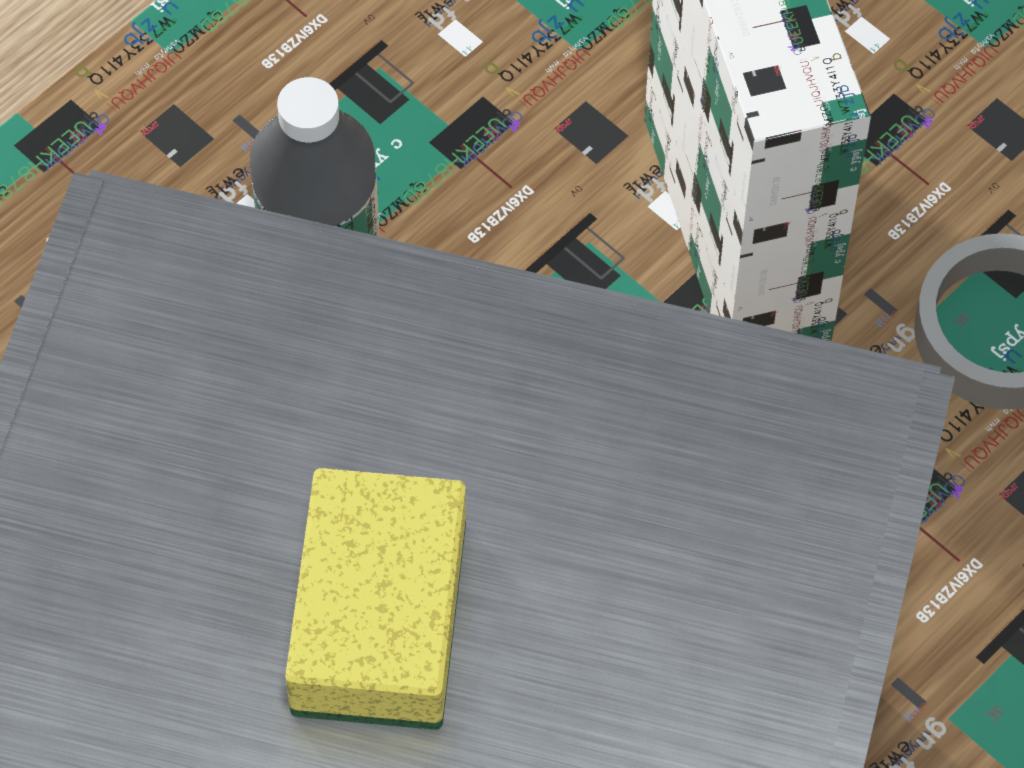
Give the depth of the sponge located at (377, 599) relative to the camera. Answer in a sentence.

It's about 4.5 feet away.

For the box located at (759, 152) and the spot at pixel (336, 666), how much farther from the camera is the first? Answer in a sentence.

That's about 1.0 feet.

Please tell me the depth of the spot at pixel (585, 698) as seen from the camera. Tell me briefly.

About 4.6 feet.

